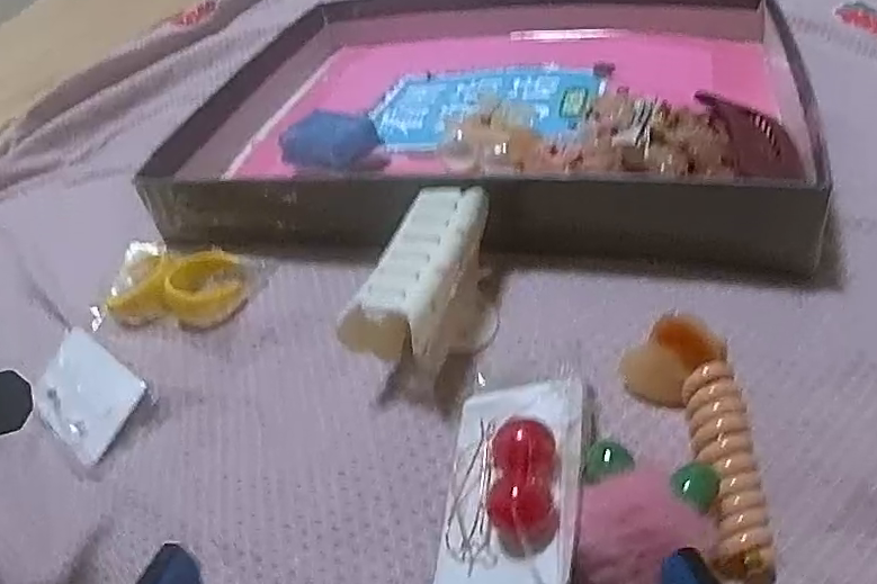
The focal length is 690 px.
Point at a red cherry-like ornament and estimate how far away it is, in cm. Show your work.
Location: (519, 504)
Edge pixels: (486, 513), (556, 513)
Apparent size = 556 - 486 = 70 px
Actual size ~ 1.8 cm
Distance from the camera = focal length * actual size / apparent size = 690 * 1.8 / 70 = 17.7 cm
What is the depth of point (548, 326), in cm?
23.6
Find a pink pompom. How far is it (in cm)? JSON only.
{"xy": [632, 520], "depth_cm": 16.0}
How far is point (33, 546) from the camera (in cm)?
21.8
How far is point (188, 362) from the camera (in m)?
0.264
